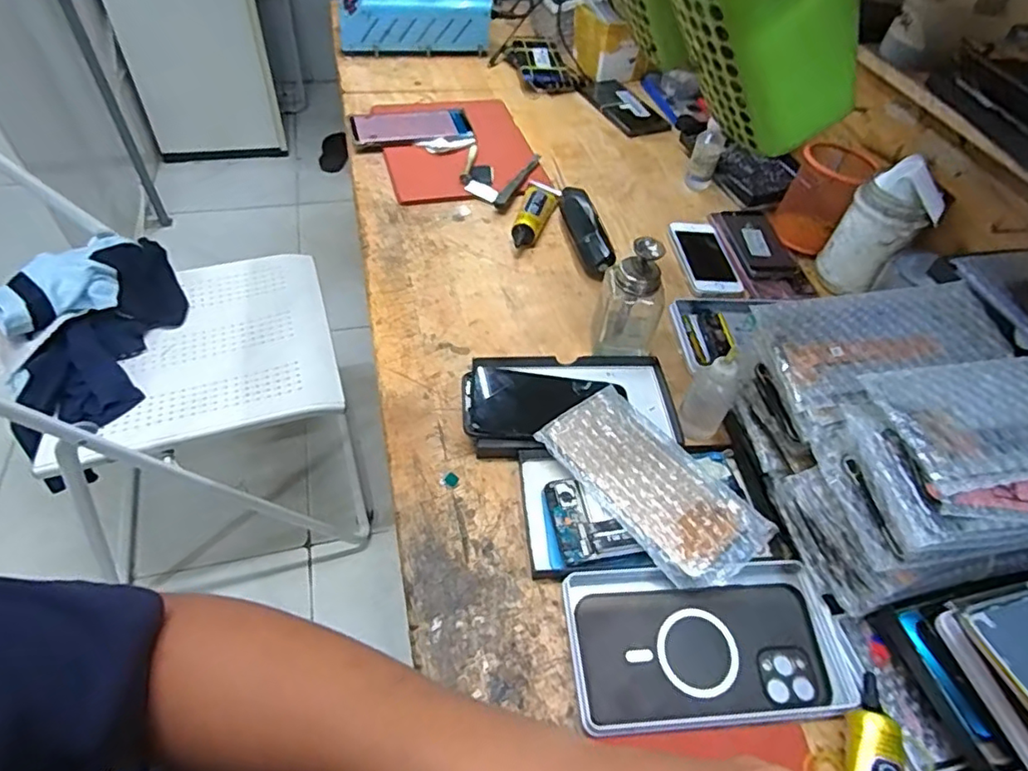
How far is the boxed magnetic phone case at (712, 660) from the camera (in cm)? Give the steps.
Endpoints: (570, 658), (844, 635)
Physical span ~ 18.8 cm
Span in the image = sqrt((844 - 570)**2 + (658 - 635)**2) = 275 px
Focal length ~ 590 px
Depth = focal length * physical span / span in the image = 590 * 18.8 / 275 = 40.3 cm
